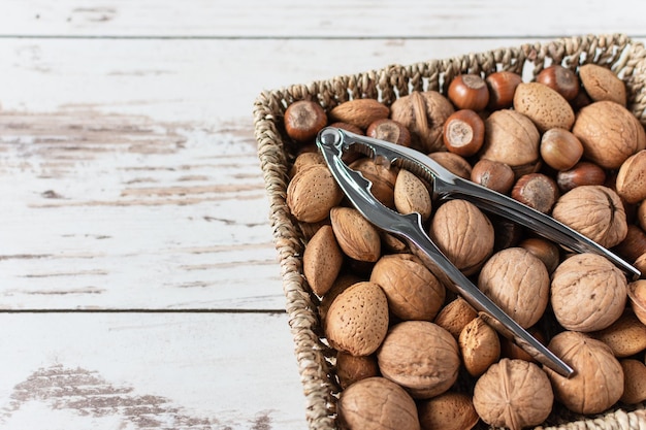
**Question:** I'd like the distance from the camera to the walnut shell at (420,358). Give it in inches. Digits only.
**Answer:** 19.2

**Question:** Give the depth of the almond at (322,260) relative to the camera. Give it in inches. Digits only.
**Answer:** 20.0

**Question:** Checking: how far is the walnut at (587,373) from my camera right now? Give it in inches. Digits only.
**Answer:** 19.0

